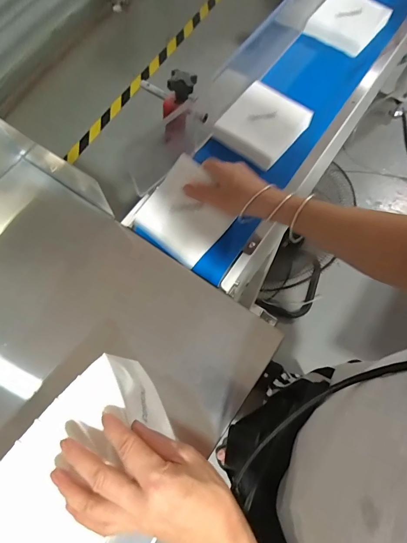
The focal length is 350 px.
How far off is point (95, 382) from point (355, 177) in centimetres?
142.9

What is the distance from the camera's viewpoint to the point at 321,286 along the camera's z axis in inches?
56.40

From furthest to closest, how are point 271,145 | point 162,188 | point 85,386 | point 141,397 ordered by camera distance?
point 271,145 > point 162,188 > point 141,397 > point 85,386

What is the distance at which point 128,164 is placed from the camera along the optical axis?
1787 millimetres

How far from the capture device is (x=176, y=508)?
0.850 feet

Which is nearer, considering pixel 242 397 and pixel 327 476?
pixel 327 476

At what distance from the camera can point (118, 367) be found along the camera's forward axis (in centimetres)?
35.9

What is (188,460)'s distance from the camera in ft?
0.955

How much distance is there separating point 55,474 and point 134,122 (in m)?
1.710

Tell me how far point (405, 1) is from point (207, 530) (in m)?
1.094

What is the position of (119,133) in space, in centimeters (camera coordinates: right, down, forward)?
(-42.0, -69.0, 172.6)

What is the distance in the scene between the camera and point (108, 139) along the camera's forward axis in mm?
1724

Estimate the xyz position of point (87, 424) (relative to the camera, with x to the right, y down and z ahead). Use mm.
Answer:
(-107, 142, 320)

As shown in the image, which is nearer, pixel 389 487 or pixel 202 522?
pixel 389 487

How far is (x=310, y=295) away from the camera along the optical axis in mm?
1351

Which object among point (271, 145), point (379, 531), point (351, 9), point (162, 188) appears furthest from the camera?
point (351, 9)

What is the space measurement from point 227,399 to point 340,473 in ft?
0.712

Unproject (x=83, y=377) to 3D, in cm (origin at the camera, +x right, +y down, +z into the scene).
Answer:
(-11.6, 10.3, 33.4)

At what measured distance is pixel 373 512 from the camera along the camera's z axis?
0.633 ft

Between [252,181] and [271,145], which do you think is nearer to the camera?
[252,181]

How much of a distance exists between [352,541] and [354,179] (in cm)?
146.3

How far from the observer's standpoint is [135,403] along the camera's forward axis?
35.6 cm

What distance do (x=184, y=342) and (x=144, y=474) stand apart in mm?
207
